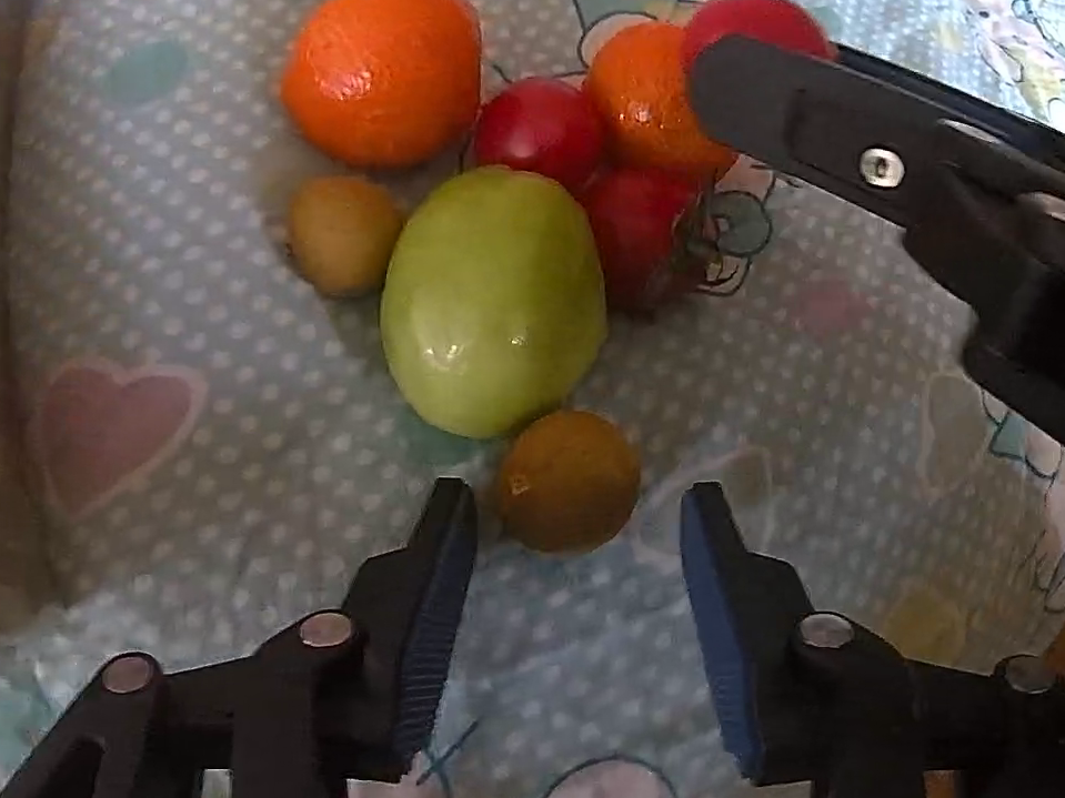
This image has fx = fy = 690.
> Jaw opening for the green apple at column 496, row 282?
4 centimetres wide.
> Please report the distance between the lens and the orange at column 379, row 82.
Estimated at 12 centimetres.
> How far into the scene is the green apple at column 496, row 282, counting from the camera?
Roughly 11 centimetres from the viewpoint.
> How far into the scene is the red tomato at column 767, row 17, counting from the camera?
The red tomato at column 767, row 17 sits about 11 centimetres away.
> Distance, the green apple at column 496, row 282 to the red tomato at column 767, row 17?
Roughly 7 centimetres in a straight line.
